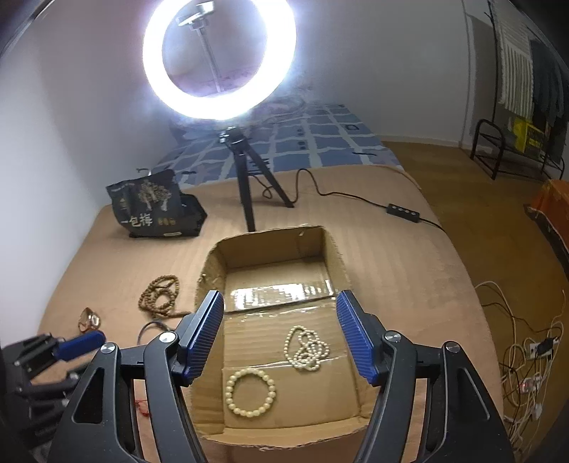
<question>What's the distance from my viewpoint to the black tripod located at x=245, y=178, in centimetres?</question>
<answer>Close to 36.4 cm.</answer>
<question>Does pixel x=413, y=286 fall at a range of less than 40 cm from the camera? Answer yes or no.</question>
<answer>yes</answer>
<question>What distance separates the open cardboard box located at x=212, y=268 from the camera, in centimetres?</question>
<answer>Depth: 29.4 cm.</answer>
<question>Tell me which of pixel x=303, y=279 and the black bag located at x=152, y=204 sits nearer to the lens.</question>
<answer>Should be pixel x=303, y=279.</answer>
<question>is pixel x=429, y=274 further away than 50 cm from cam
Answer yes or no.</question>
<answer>no</answer>
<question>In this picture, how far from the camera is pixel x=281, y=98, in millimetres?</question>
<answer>Its depth is about 912 mm.</answer>
